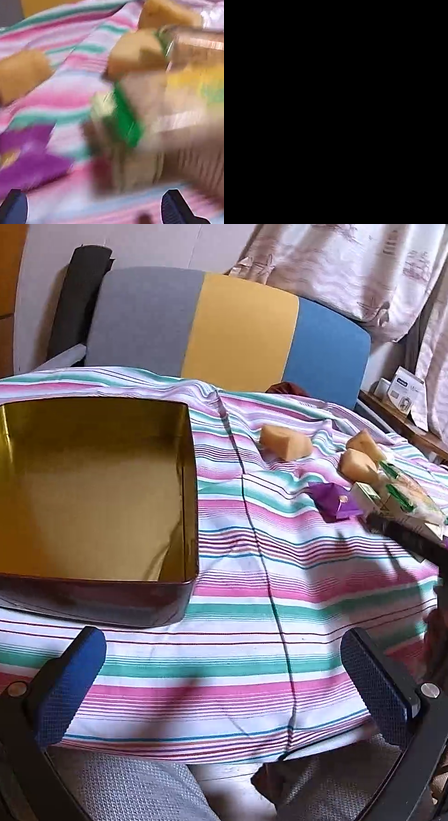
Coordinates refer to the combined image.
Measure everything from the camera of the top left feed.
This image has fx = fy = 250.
Input: Depth to the snack packs at (x=200, y=127), please. (in centimeters) Reply in plain English.
Output: Depth: 10.8 cm.
Input: Depth to point (x=168, y=170), please. (in centimeters) Reply in plain English.
Output: Depth: 16.2 cm.
Input: Depth to point (x=62, y=66), please. (in centimeters) Reply in plain English.
Output: Depth: 27.1 cm.
Input: Depth to the purple packet at (x=28, y=159), please. (in centimeters) Reply in plain English.
Output: Depth: 14.9 cm.
Input: Depth to point (x=31, y=81), please. (in centimeters) Reply in plain English.
Output: Depth: 25.1 cm.
